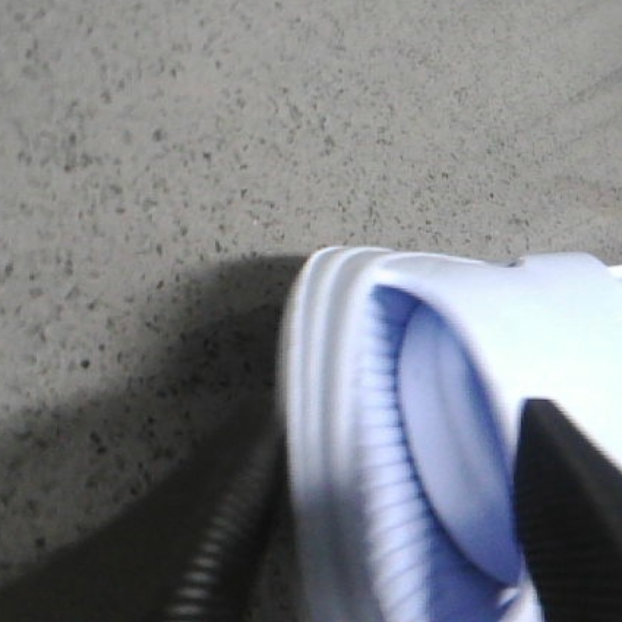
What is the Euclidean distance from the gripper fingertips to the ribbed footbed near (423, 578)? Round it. That's about 4 cm.
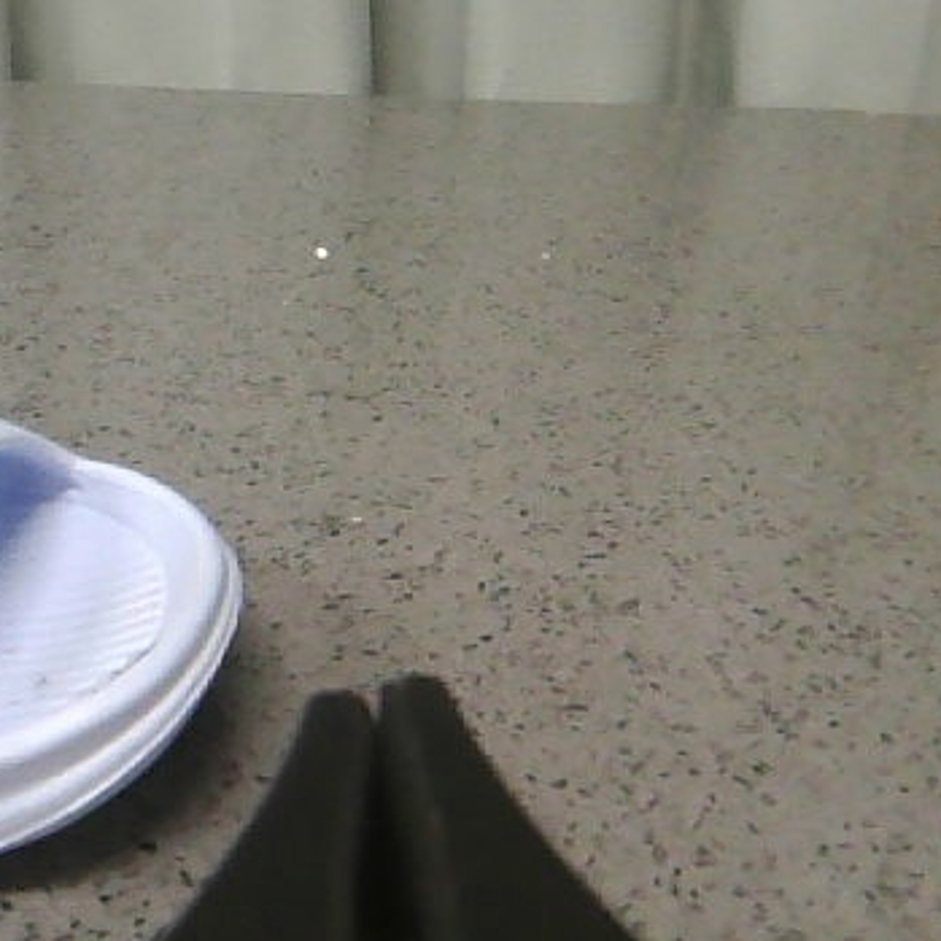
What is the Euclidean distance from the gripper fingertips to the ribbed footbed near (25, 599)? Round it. That's about 13 cm.
